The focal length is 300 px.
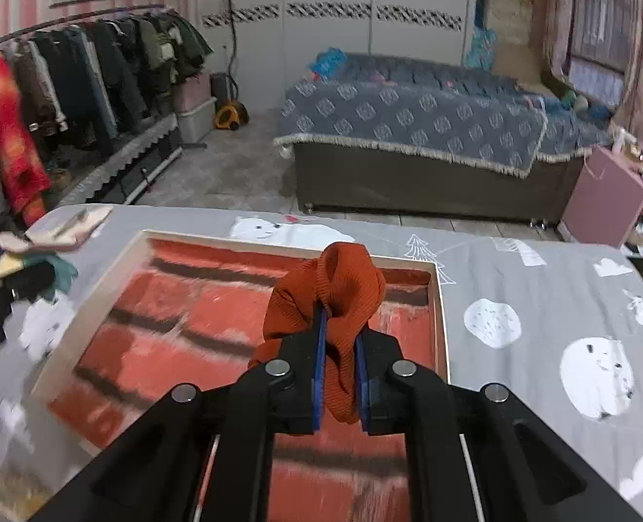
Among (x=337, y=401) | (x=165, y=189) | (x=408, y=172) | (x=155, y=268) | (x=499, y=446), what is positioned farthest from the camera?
(x=165, y=189)

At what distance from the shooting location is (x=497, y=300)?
0.878ft

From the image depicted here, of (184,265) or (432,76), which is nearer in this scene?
(184,265)

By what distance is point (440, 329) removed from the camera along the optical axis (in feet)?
0.734

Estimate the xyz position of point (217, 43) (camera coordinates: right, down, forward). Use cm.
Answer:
(-121.5, -241.8, 259.1)

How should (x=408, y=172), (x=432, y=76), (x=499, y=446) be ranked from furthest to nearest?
(x=432, y=76)
(x=408, y=172)
(x=499, y=446)

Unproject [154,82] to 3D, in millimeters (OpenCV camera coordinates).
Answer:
(-1182, -1206, 1580)

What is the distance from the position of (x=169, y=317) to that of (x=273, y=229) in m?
0.164

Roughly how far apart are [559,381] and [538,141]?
1.490 meters

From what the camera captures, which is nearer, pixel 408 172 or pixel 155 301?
pixel 155 301

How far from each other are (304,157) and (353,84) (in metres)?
0.430

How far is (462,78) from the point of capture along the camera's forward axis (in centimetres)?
232.1

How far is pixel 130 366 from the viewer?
0.226 metres

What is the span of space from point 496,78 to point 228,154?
2.739 metres

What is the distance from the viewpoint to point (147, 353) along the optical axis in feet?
0.782

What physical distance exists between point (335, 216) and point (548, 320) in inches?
57.40

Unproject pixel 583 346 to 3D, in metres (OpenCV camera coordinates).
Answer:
(0.261, 0.095, 0.209)

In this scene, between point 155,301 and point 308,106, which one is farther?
point 308,106

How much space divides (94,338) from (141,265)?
111mm

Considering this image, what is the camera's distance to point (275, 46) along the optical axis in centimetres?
262.7

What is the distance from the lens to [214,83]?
260.1 cm

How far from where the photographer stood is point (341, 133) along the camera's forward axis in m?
1.295

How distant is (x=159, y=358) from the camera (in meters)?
0.236
